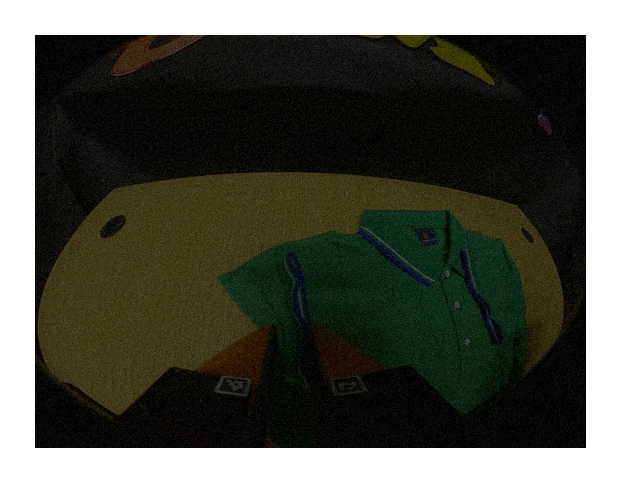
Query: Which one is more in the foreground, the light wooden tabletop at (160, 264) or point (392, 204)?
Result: The light wooden tabletop at (160, 264).
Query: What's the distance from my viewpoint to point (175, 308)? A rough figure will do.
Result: About 13 centimeters.
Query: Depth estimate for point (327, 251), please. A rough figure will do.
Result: About 18 centimeters.
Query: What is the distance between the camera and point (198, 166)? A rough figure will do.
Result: About 23 centimeters.
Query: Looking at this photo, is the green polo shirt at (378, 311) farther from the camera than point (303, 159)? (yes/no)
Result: No.
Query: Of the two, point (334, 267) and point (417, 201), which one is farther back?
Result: Point (417, 201).
